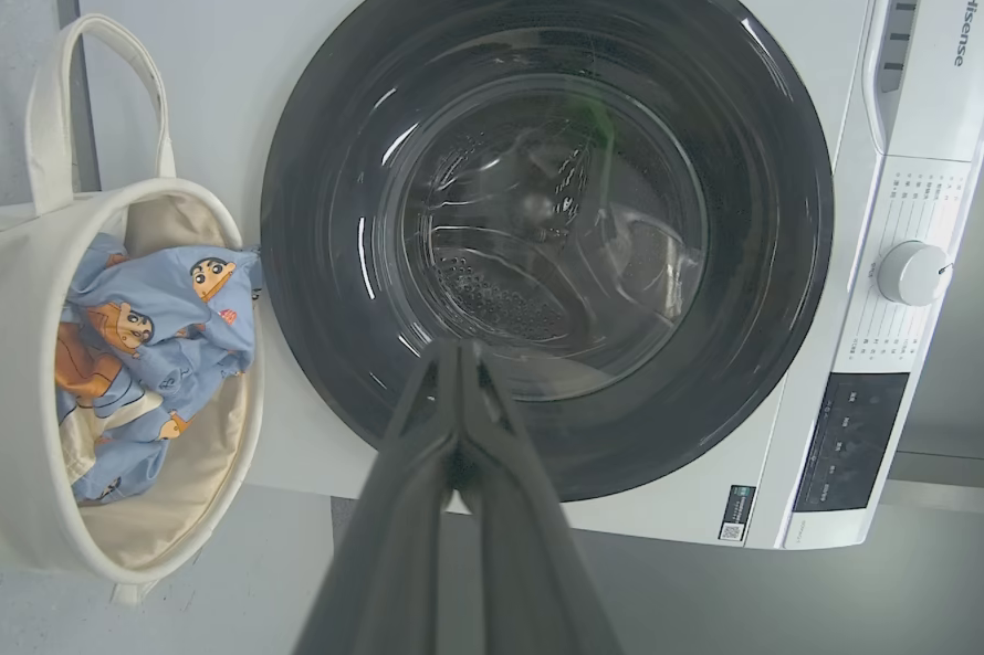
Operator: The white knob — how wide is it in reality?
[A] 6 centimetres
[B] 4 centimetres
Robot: [A] 6 centimetres
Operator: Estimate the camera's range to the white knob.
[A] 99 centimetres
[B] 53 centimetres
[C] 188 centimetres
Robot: [B] 53 centimetres
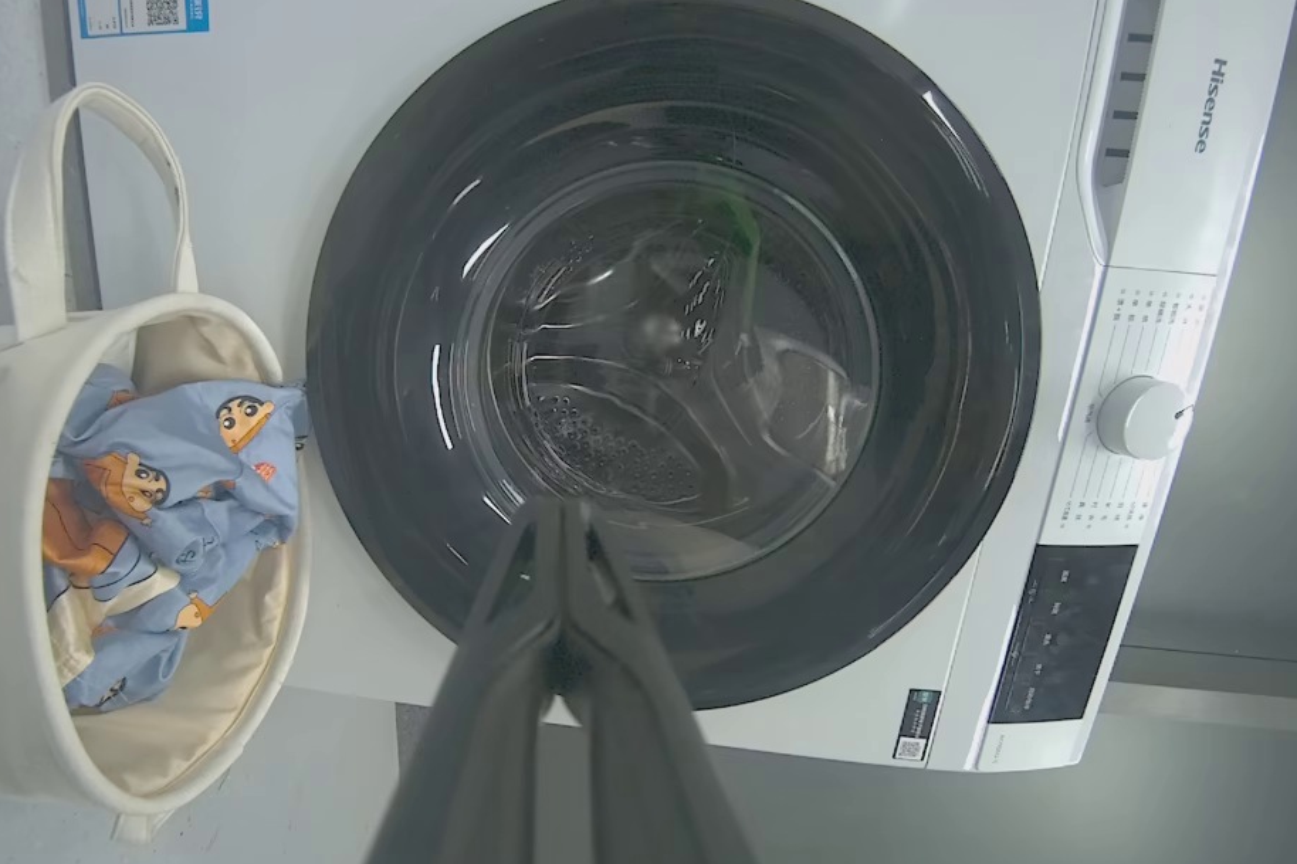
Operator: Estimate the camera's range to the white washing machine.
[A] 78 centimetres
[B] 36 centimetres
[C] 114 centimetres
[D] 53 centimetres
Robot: [D] 53 centimetres
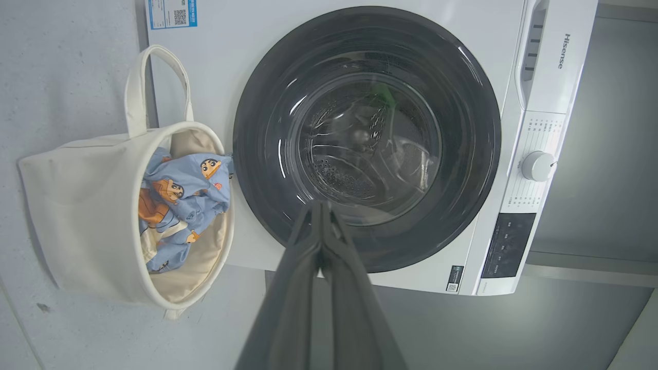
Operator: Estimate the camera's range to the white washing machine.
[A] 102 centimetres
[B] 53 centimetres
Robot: [B] 53 centimetres
